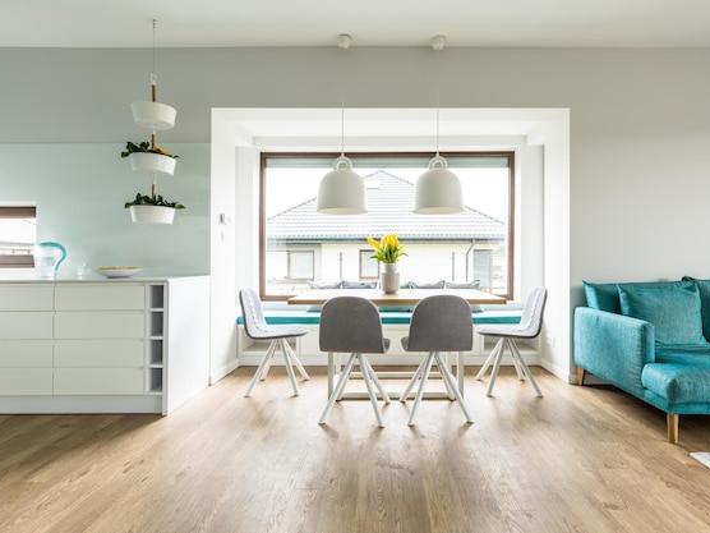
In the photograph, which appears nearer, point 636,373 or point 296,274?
point 636,373

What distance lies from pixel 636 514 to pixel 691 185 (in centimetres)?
296

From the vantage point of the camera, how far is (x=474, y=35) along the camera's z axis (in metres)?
3.34

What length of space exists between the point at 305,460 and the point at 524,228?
329cm

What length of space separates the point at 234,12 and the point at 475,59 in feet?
6.40

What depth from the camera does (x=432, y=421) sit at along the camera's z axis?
8.90ft

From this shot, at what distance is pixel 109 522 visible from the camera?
170 centimetres

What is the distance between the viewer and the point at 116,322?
2914 mm

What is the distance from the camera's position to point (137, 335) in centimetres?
291

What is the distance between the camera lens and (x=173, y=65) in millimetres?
3607

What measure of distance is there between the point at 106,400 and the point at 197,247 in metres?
1.31

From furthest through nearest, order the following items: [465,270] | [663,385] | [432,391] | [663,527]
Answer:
1. [465,270]
2. [432,391]
3. [663,385]
4. [663,527]

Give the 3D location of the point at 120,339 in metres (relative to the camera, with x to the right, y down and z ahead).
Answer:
(-1.59, 0.49, 2.92)

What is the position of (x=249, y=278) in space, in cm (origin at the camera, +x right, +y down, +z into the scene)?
(-112, 12, 452)

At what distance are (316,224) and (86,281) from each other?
2.54 m

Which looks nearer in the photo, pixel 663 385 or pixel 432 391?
pixel 663 385

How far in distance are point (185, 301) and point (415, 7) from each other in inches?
106

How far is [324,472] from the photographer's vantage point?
2.06 meters

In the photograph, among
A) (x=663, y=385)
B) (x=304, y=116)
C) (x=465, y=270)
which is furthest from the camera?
(x=465, y=270)

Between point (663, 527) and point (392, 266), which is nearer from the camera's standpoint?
point (663, 527)

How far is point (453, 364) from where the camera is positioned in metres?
4.23

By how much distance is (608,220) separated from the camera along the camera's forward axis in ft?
11.4

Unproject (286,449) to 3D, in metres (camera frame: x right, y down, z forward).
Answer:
(-0.37, 1.01, 2.33)
